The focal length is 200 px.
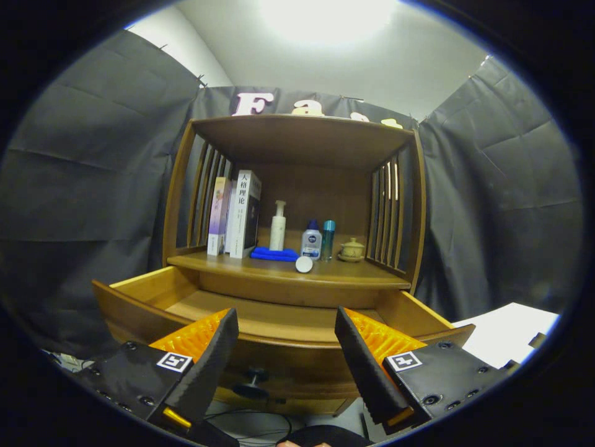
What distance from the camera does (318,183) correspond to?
2.402 ft

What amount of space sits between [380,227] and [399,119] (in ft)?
4.704

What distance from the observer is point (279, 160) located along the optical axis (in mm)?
686

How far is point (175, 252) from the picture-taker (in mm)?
412

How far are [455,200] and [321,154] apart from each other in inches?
37.18

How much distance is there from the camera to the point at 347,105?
4.354ft

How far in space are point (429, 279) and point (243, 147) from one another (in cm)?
120.1

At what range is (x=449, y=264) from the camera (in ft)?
2.755

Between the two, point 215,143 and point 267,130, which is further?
point 215,143

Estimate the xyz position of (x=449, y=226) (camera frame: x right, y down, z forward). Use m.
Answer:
(0.865, 0.011, 0.924)

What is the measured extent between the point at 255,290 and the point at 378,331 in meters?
0.415

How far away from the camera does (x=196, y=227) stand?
1.761ft

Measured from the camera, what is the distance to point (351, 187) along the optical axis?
72.9 centimetres

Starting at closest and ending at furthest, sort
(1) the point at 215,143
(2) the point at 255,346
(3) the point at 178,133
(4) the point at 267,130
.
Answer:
(2) the point at 255,346 < (4) the point at 267,130 < (1) the point at 215,143 < (3) the point at 178,133

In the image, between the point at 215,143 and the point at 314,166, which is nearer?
the point at 215,143

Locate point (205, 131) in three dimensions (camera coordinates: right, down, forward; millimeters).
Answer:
(-242, -284, 452)

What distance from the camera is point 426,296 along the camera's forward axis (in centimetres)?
95.4

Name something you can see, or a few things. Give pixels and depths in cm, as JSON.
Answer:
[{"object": "open drawer", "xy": [273, 320], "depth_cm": 37.8}]
